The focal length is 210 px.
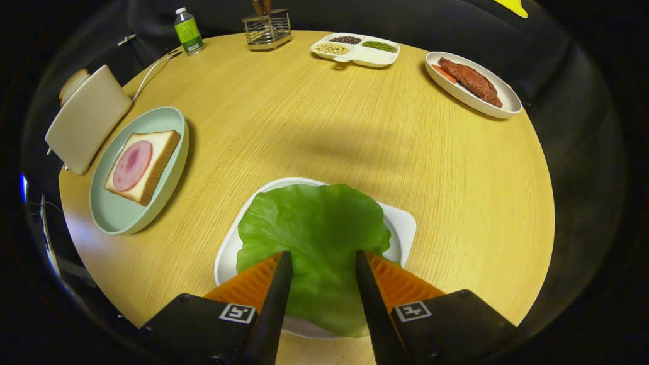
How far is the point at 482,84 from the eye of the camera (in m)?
0.239

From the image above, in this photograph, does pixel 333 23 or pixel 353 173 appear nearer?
pixel 353 173

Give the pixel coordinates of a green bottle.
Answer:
(188,31)

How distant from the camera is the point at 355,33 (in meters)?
0.416

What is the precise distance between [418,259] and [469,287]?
0.068 meters

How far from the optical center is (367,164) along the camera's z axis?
0.656ft

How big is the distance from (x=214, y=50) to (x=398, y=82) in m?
0.515

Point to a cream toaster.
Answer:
(87, 119)

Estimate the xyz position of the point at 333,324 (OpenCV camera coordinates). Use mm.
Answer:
(6, 118, 115)

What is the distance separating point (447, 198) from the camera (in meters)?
0.176

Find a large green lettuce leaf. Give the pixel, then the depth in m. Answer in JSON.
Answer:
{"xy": [311, 235], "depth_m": 0.154}

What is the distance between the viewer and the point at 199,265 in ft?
0.516

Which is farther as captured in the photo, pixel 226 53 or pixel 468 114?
pixel 226 53

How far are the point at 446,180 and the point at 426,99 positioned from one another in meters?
0.150

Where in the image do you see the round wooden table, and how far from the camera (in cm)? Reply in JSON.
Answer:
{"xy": [321, 123], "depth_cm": 23.1}

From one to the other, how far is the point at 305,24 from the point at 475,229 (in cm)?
66.6

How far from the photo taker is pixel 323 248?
0.492ft

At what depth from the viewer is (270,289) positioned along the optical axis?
9.7cm

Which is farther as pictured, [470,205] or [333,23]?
[333,23]

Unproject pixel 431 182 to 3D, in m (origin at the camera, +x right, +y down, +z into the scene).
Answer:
(0.105, 0.001, 0.185)

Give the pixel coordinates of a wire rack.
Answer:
(266, 28)

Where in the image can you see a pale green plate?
(113, 214)

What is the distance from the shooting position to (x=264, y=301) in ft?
0.278
